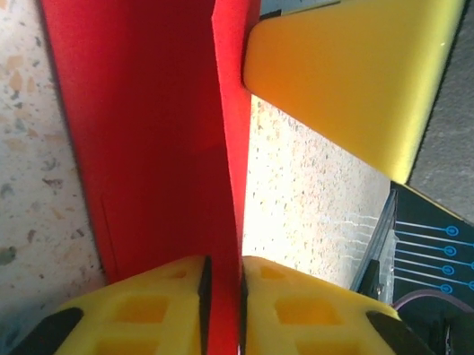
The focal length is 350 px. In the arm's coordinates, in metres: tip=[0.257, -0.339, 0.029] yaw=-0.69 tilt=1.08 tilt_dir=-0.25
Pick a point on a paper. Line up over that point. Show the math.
Paper: pixel (139, 91)
Where the gripper would land: (223, 272)
Offset right in the picture ≈ -0.018 m
Offset up in the picture ≈ 0.047 m
Picture right, in the arm's axes = (cos(yaw), sin(yaw)) = (cos(-0.69), sin(-0.69)) = (0.771, -0.637)
Picture up, in the arm's axes = (-sin(yaw), cos(yaw)) = (0.637, 0.771)
Move = offset right × picture right + offset up × picture up = -0.018 × (0.771, -0.637) + 0.047 × (0.637, 0.771) = (0.016, 0.048) m
New position = tip + move = (0.257, -0.339) + (0.016, 0.048) = (0.273, -0.291) m
Length of the move = √(0.016² + 0.048²) = 0.051 m
Lined up before moving (within 0.02 m)? 0.051 ≥ 0.02, so no
